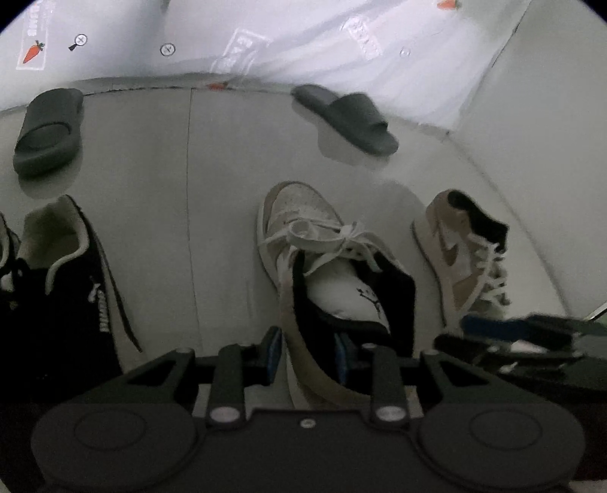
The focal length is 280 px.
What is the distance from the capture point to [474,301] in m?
0.262

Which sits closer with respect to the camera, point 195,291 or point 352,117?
point 195,291

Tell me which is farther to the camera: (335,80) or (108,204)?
(335,80)

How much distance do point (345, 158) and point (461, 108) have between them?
580mm

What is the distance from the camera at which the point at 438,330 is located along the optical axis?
11.40 inches

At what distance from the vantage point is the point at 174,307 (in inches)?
8.23

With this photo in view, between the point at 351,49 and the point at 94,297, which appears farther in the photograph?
the point at 351,49

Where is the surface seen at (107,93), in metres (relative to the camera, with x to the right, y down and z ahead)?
(-0.387, -0.322, 0.353)

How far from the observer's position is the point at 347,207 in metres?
0.356

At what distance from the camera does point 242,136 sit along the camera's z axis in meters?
0.379

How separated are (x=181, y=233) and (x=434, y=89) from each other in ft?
2.432

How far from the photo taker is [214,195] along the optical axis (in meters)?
0.293

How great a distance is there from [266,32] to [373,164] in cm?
34.3

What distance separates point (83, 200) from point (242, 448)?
1.031 ft

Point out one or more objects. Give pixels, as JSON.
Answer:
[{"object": "tan-and-white sneaker", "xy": [304, 224]}]

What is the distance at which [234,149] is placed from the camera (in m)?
0.354

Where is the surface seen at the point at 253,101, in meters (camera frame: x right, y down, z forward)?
(-0.110, -0.308, 0.463)

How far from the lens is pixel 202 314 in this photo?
0.706 feet
